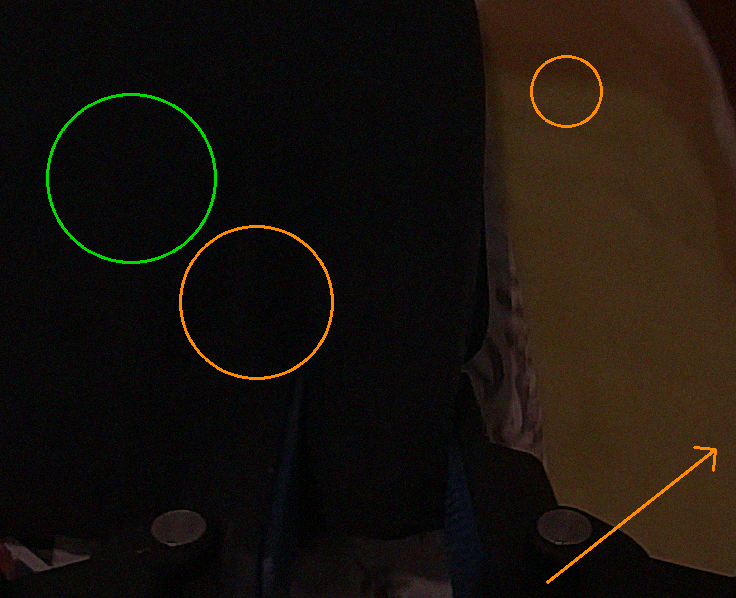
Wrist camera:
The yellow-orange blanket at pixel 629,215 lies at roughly 19 cm from the camera.
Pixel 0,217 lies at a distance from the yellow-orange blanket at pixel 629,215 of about 17 cm.
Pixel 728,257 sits 20 cm from the camera.
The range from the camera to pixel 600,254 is 18 cm.
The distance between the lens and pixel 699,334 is 17 cm.
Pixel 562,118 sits 20 cm from the camera.
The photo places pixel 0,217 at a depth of 16 cm.
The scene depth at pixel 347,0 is 20 cm.
